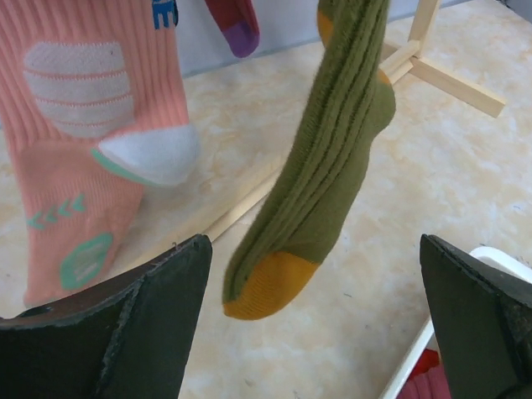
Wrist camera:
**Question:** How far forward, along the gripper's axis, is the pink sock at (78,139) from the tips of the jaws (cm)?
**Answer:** Around 6.3 centimeters forward.

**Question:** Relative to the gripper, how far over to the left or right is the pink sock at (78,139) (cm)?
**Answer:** 12.3 centimeters to the left, more or less.

